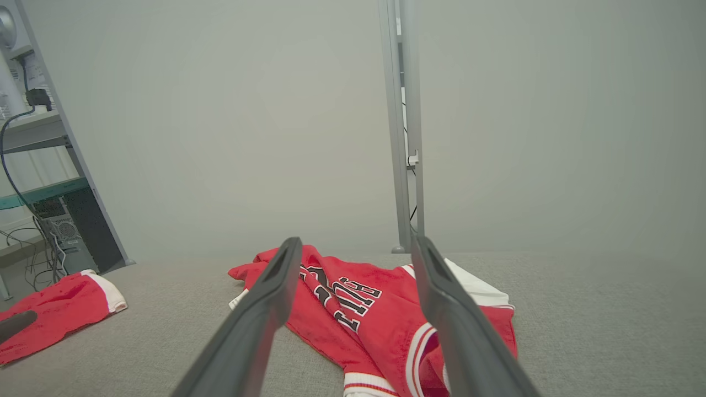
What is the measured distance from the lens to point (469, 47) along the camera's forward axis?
566mm

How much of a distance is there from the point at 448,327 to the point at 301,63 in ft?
2.32

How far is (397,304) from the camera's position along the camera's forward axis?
0.28m

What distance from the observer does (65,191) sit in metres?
1.26

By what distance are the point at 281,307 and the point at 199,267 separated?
1.705 feet

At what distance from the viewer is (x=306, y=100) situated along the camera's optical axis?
665 mm

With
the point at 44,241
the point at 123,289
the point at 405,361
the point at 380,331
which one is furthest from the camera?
the point at 44,241

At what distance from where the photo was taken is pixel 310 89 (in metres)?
0.66

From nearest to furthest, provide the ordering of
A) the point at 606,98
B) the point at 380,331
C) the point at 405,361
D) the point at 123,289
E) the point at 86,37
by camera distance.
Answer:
the point at 405,361 → the point at 380,331 → the point at 123,289 → the point at 606,98 → the point at 86,37

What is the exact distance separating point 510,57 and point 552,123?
16.9 cm

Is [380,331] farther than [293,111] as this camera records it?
No

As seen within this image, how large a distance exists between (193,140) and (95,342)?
22.71 inches

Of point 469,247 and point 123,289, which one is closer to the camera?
point 123,289

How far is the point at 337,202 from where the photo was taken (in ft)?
2.43

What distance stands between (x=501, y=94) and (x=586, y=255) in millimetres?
378

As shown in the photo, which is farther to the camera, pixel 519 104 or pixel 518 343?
pixel 519 104

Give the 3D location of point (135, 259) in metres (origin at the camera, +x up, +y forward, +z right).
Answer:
(-0.133, 0.941, -0.763)

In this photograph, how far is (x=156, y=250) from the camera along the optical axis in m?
0.91

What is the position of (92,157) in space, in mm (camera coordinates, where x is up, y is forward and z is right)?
(200, 827, -816)

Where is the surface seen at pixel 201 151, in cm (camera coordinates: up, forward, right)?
(19.6, 75.9, -42.3)

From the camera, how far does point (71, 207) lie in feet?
4.31

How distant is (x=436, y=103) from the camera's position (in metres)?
0.62

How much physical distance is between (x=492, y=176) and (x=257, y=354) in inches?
27.34
